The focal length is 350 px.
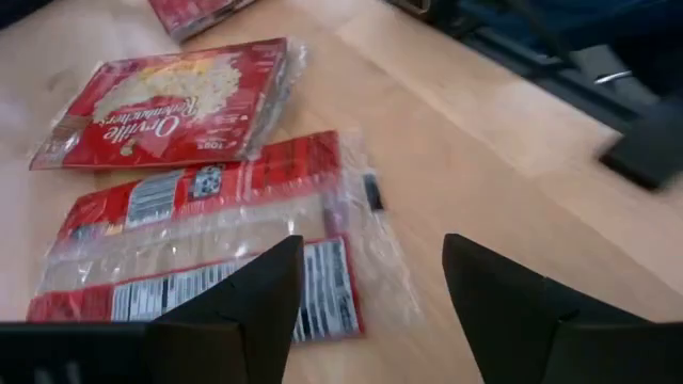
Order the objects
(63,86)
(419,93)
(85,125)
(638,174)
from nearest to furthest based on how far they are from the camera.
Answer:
(638,174)
(419,93)
(85,125)
(63,86)

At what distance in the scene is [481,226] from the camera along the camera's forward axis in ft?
0.490

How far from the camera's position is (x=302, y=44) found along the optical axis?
0.257 m

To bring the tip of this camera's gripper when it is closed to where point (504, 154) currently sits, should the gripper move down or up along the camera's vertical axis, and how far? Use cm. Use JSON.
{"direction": "up", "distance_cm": 3.9}

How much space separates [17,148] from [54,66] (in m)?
0.118

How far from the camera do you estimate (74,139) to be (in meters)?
0.236

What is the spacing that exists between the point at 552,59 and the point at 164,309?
0.773ft

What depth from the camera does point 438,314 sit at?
13.5 centimetres

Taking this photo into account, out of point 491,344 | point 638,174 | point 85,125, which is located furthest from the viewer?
point 85,125

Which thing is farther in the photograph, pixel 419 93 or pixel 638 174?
pixel 419 93

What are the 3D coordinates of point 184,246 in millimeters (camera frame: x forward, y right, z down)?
(169, -79, 25)

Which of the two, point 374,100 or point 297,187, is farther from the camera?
point 374,100

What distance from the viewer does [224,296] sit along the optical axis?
0.067 metres

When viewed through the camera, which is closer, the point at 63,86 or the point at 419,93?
the point at 419,93

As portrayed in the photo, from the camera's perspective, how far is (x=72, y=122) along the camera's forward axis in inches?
9.75

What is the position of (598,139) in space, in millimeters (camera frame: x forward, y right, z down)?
(158, 117, -26)

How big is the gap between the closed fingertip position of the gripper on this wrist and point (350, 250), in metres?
0.050

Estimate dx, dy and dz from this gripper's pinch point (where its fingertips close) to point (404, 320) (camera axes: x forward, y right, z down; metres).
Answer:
(0.027, 0.014, 0.030)

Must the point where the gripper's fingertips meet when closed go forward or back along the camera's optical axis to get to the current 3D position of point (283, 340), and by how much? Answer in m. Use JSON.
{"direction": "back", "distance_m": 0.026}

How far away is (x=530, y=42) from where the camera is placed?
20.5 centimetres

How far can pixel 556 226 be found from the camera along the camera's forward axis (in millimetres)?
141

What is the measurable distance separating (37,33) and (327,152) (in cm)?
45.1

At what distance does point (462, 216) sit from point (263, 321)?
0.111 m

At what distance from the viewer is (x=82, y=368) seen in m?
0.036

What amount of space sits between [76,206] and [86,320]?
85 mm

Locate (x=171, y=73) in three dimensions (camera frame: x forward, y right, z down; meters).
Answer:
(0.253, -0.127, -0.090)

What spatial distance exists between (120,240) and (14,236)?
0.105m
